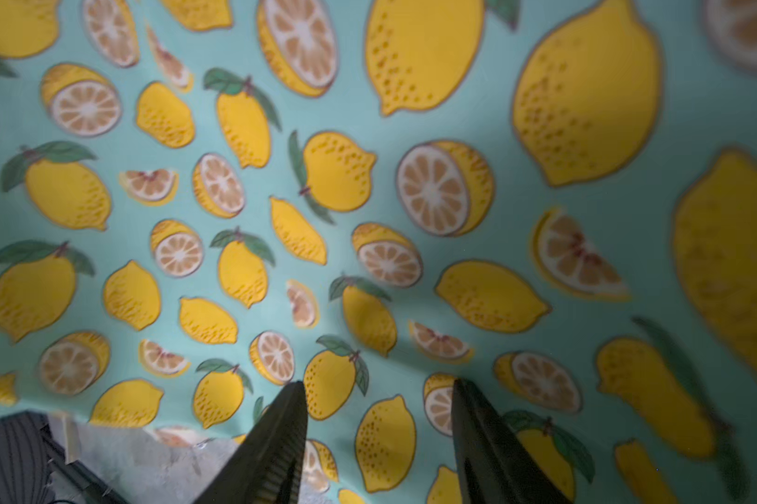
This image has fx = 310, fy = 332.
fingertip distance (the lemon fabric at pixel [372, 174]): 6.4 centimetres
